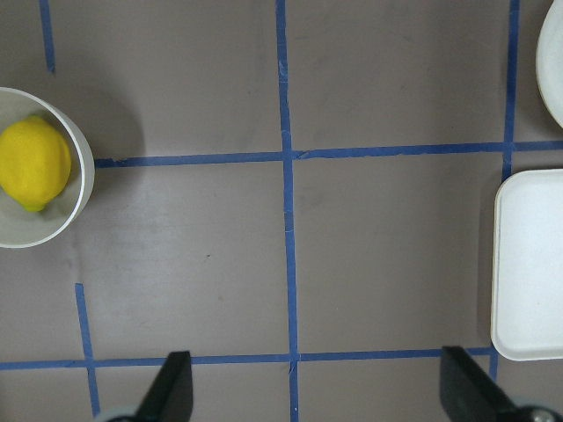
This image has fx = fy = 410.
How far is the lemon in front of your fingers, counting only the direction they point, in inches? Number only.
9.5
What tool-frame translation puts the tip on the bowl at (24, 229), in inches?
left 11.2; up 0.4; forward 10.5
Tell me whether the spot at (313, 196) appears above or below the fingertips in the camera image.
above
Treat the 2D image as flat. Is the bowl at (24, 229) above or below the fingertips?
above
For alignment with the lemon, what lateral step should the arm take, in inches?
left 9.9
